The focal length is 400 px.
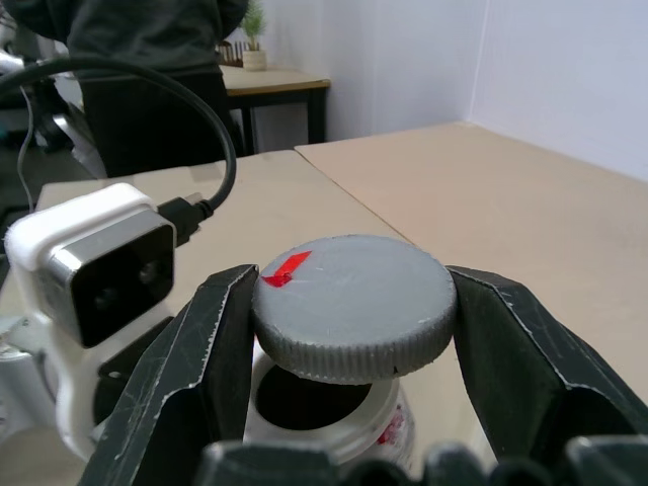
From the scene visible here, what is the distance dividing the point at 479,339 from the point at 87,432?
152mm

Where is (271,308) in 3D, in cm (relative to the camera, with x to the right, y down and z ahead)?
(-1.1, 1.5, 9.0)

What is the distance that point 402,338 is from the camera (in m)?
0.08

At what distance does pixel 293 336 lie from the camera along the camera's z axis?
8.2 centimetres

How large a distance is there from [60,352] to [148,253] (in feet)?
0.16

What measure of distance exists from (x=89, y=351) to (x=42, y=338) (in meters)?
0.02

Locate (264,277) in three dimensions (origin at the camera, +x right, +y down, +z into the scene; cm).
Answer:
(-1.4, 0.9, 10.3)

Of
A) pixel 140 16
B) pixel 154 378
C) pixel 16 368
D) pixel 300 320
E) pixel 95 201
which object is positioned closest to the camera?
pixel 154 378

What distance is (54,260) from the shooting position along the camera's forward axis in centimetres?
11.5

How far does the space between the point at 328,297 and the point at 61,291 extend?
3.24 inches

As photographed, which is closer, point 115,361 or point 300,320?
point 300,320

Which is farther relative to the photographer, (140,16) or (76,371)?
(140,16)

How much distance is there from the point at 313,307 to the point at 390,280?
20 mm

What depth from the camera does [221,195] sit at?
194 millimetres

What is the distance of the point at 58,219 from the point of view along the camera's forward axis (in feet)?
0.40

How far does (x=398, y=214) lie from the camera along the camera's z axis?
1.555ft

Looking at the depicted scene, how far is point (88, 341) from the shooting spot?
130 millimetres

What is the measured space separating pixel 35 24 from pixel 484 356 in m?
1.15

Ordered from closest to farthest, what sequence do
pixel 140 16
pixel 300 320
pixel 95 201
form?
1. pixel 300 320
2. pixel 95 201
3. pixel 140 16

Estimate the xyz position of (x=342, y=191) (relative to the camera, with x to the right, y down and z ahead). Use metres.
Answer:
(0.032, -0.070, 0.554)

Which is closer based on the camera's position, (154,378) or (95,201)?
(154,378)

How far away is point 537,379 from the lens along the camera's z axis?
0.206 feet

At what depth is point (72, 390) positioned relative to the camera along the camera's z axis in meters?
0.15
